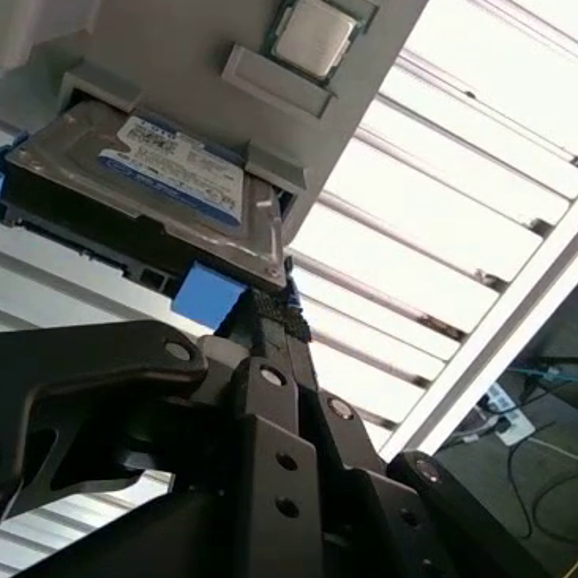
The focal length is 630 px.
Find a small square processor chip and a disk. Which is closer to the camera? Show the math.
Small square processor chip: pixel (321, 26), depth ≈ 29.4 cm
Disk: pixel (150, 187), depth ≈ 23.0 cm
Depths: 23.0 < 29.4
Closer to the camera: disk
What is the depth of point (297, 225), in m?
0.358
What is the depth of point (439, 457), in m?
1.520
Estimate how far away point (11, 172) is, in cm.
19.7
